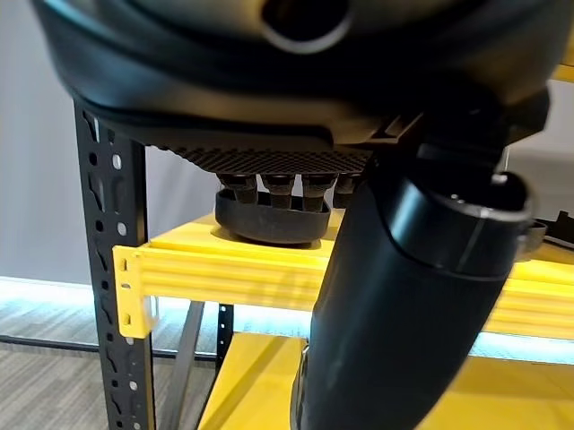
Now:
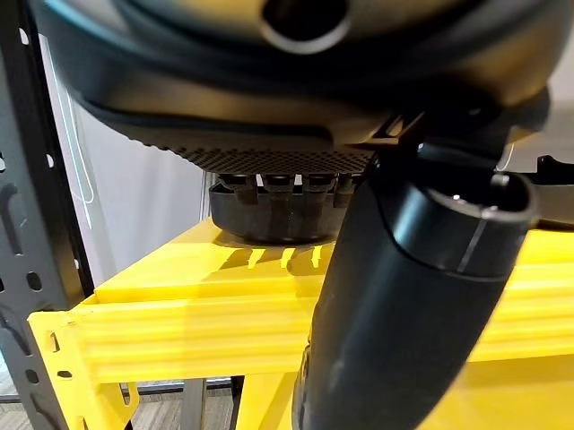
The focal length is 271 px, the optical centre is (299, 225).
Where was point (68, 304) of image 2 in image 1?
[137, 244]
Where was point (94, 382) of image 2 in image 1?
[142, 294]
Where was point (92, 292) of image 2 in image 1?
[147, 241]
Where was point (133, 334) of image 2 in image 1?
[171, 268]
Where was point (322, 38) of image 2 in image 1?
on the gripper
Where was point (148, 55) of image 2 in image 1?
on the gripper
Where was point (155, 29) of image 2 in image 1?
on the gripper
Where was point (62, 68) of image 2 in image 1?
on the gripper
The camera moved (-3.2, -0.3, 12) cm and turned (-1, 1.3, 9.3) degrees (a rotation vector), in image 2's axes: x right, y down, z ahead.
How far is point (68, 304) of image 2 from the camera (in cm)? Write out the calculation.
Match in image 1: (137, 244)
Lens distortion: small
With the camera's turn undone = (137, 244) rotated by (1, -1.3, -9.3) degrees = (134, 266)
Disparity in x = 134 - 68 = 66 px
Pixels from centre = 134 - 299 = -165 px
Depth = (focal length × move right - pixels from centre × move ahead) / disparity = (271 × (-3.2) - (-165) × 12) / 66 = (-867.2 - (-1980)) / 66 = 1112.8 / 66 = 16.9 cm
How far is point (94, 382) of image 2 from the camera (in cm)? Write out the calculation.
Match in image 1: (142, 294)
Lens distortion: small
With the camera's turn undone = (142, 294) rotated by (1, -1.3, -9.3) degrees = (148, 315)
Disparity in y = 315 - 382 = -67 px
Pixels from centre = 315 - 225 = 90 px
Depth = (focal length × move down - pixels from centre × move ahead) / disparity = (271 × (-0.3) - 90 × 12) / (-67) = (-81.3 - 1080) / (-67) = -1161.3 / (-67) = 17.3 cm
